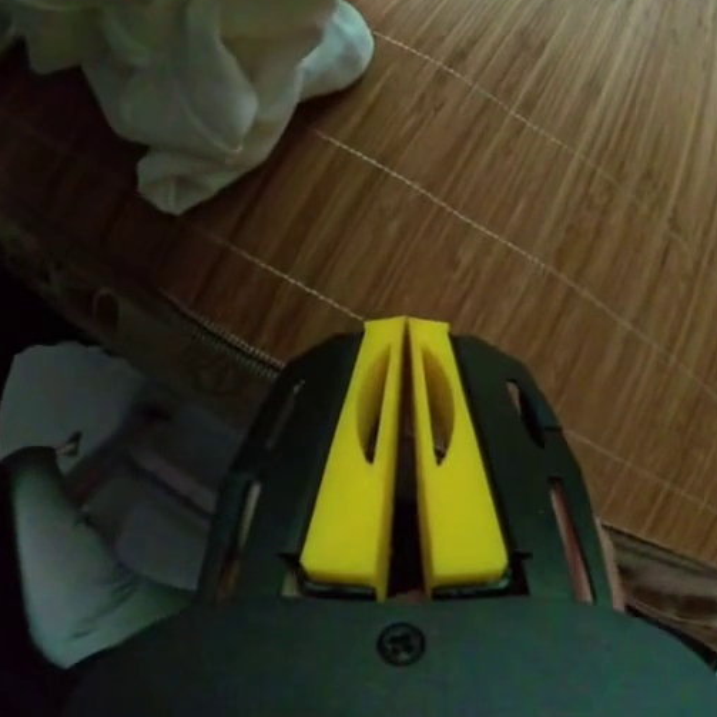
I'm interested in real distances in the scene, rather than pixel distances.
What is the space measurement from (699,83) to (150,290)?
483 millimetres

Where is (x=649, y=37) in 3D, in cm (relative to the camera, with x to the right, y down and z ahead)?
(24.9, -28.7, 21.8)

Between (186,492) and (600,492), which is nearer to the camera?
(600,492)

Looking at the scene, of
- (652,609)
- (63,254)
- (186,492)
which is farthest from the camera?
(186,492)

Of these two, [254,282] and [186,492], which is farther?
[186,492]

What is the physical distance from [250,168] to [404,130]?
0.095 m

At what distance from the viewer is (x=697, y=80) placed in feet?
0.732

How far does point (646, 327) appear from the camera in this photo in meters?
0.234

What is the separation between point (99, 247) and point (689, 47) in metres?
0.526

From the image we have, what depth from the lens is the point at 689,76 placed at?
222 millimetres

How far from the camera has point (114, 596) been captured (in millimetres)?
386

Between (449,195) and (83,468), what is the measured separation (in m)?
0.886

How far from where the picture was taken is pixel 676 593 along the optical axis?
1.087 feet

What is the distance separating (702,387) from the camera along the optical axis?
24.1 centimetres

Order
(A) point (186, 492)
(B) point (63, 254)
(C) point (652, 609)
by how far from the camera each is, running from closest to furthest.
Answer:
(B) point (63, 254)
(C) point (652, 609)
(A) point (186, 492)

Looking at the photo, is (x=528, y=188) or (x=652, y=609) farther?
(x=652, y=609)

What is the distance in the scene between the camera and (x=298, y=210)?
21.8 centimetres

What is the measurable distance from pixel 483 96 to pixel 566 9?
137 millimetres

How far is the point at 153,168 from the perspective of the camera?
18.8 cm

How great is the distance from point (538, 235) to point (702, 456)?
236mm

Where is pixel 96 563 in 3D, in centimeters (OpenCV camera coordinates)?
(-32.4, 24.7, 39.3)

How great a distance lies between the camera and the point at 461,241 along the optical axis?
0.224 meters

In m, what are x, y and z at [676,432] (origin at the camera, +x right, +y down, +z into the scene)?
(0.243, 0.060, 0.242)
